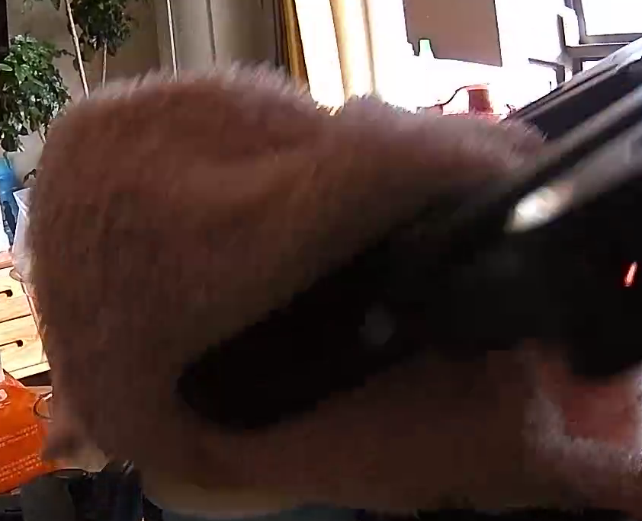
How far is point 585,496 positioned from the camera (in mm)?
81

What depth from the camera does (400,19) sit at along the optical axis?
5.673 ft

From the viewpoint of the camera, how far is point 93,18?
1.544 metres

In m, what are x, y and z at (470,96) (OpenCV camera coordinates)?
(0.132, -0.144, 0.477)

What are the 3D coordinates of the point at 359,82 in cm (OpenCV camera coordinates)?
(12.4, -53.8, 167.6)

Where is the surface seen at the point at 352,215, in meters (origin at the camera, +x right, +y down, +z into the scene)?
(0.004, -0.006, 0.078)

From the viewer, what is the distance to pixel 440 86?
2136mm

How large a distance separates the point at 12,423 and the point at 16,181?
1.512 metres

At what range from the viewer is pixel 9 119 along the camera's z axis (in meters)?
1.429

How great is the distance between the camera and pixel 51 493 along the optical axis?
8.5 centimetres

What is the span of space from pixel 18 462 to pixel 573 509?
0.395 m

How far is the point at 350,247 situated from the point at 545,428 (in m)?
0.041

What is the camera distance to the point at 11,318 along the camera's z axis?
138.6 cm

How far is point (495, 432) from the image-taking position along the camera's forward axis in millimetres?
82

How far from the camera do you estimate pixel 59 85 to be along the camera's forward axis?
4.960ft

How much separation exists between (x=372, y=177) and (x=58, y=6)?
181.5cm

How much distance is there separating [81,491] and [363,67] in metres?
1.721

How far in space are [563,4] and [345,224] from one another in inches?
121.44
